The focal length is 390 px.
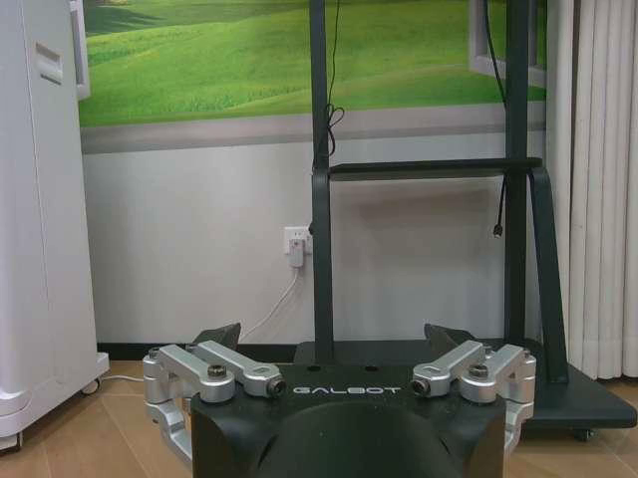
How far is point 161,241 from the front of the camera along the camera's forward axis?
1.254 meters

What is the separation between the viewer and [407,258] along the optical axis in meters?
1.184

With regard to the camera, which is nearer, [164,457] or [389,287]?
[164,457]

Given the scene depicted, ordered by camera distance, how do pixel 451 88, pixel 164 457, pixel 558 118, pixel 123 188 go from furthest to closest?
pixel 123 188, pixel 451 88, pixel 558 118, pixel 164 457

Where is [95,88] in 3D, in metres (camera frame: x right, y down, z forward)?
(-0.692, -0.487, 1.224)

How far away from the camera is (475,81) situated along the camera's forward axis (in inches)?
44.04

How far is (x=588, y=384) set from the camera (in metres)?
0.849

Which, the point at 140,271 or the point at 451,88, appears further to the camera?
the point at 140,271

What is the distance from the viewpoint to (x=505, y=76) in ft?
3.634

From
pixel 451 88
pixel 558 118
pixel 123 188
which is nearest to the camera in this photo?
pixel 558 118

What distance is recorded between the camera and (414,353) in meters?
1.070

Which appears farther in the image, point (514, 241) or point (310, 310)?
point (310, 310)

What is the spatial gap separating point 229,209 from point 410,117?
613mm

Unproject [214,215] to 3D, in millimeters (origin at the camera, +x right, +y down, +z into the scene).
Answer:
(-313, -83, 1230)

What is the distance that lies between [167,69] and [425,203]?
2.915 ft

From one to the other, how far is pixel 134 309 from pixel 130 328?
0.222 ft

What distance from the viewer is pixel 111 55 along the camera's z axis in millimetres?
1209

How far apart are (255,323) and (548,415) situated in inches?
32.24

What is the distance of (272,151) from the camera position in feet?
3.912

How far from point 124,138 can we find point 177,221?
0.312 meters

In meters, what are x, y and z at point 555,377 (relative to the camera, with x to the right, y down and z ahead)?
(0.536, 0.303, 0.859)

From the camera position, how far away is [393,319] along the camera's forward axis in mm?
1204

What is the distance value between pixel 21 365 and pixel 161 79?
87.3 centimetres
